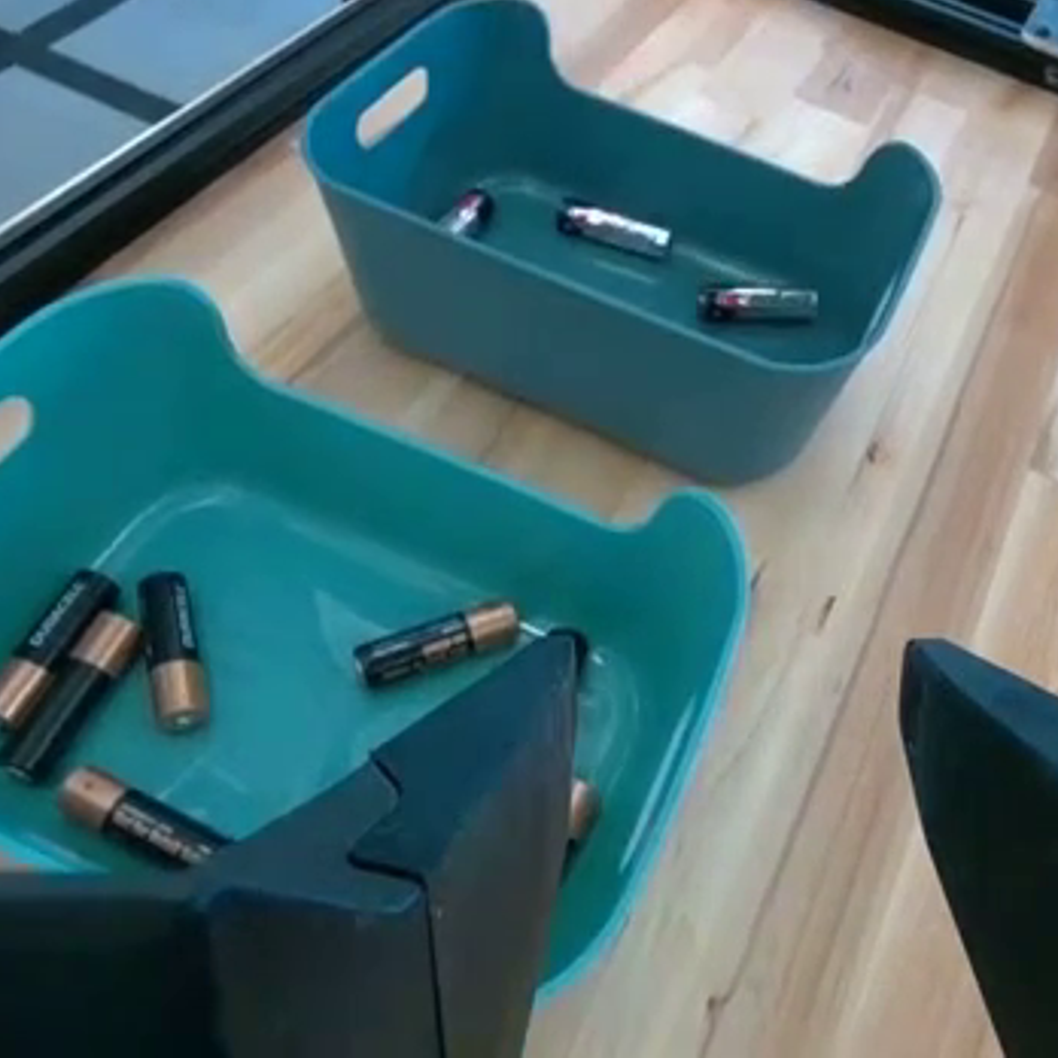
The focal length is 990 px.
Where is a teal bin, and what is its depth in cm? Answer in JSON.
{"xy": [548, 314], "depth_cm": 31.7}
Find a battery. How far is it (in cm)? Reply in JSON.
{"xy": [582, 220], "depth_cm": 42.3}
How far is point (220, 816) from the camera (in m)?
0.269
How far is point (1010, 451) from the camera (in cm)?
40.0
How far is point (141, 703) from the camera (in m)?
0.282
